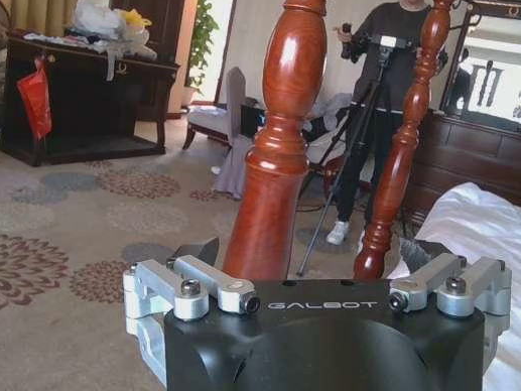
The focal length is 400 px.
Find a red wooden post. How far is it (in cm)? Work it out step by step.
Location: (287, 99)
Endpoints: (262, 86), (315, 96)
Span in the image = √((315 - 262)² + (96 - 86)²) = 54 px
Real span ≈ 7.1 cm
Depth = focal length × real span / span in the image = 400 × 7.1 / 54 = 52.6 cm
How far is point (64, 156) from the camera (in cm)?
275.7
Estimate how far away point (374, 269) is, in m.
1.38
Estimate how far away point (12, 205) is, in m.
2.02
